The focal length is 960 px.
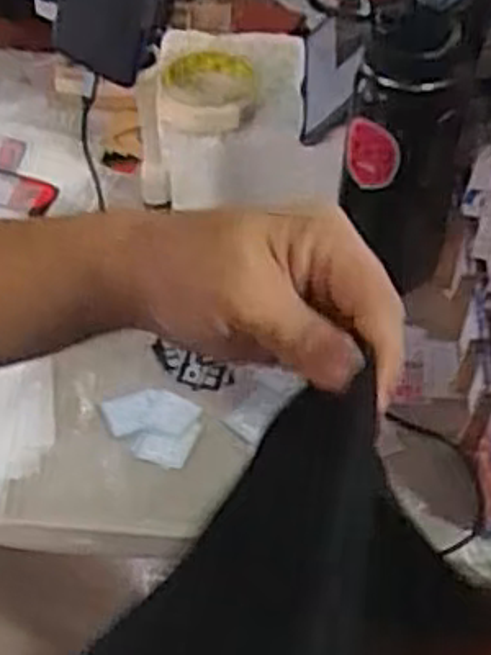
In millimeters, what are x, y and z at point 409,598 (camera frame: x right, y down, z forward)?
(235, 389, 1361)

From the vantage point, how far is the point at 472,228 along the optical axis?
850 mm

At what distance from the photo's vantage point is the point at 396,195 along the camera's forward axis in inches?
39.53

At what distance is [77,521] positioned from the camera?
0.739 metres

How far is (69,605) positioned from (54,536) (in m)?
0.363

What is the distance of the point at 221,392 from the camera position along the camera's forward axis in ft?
2.737

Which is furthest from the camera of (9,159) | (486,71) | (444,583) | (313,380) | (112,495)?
(444,583)

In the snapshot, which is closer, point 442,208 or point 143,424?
point 143,424

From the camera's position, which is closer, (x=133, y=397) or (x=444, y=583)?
(x=133, y=397)

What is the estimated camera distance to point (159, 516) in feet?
2.424

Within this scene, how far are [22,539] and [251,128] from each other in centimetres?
41.8

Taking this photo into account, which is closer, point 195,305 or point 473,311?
point 195,305

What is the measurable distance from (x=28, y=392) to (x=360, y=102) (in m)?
0.361

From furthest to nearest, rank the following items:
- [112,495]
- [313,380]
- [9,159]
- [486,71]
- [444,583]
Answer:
[444,583]
[9,159]
[486,71]
[112,495]
[313,380]

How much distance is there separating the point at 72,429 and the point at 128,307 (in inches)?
16.90

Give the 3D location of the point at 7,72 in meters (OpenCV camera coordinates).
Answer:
(-0.279, -0.296, 1.140)

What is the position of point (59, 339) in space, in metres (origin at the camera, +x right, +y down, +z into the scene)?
(-0.083, 0.006, 0.430)

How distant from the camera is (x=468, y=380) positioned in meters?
0.807

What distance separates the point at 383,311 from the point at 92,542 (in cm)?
45.6

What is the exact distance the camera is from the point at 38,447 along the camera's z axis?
2.519ft

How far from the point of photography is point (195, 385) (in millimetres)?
838

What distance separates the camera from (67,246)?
0.404 meters

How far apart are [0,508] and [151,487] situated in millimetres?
118
